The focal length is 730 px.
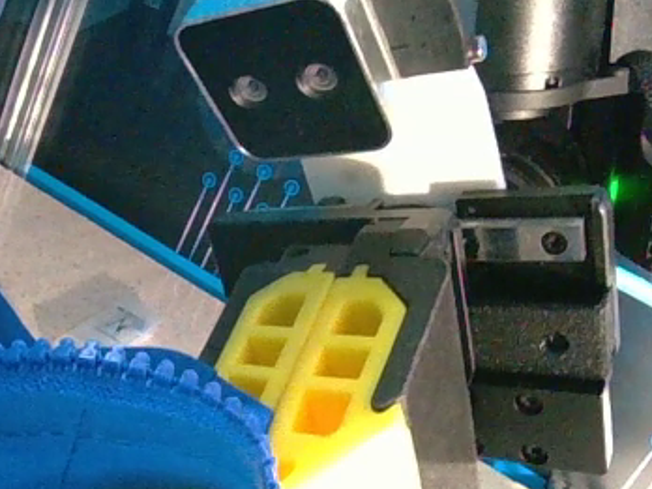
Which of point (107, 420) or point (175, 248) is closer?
point (107, 420)

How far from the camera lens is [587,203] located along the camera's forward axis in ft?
0.559

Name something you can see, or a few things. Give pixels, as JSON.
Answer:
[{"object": "teeth", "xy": [85, 353]}]

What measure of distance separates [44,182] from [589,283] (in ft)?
2.666

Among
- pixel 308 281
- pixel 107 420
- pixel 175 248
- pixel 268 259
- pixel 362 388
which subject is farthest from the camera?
pixel 175 248

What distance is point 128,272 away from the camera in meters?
0.722

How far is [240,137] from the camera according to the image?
0.179 metres

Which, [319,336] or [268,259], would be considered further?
[268,259]

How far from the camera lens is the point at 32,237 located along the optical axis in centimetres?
69.4

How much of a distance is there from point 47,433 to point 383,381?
6.9 cm

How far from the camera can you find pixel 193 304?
0.733 metres

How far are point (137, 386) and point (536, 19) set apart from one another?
0.575ft

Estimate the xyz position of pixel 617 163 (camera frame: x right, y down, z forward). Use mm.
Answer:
(97, -27, 258)

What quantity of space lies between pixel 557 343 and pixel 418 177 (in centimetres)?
5.2

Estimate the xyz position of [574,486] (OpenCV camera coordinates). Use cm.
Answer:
(25.2, 24.7, 76.4)

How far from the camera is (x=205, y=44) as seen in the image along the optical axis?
159 mm

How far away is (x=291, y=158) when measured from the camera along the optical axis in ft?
0.589

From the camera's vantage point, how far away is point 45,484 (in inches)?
3.36
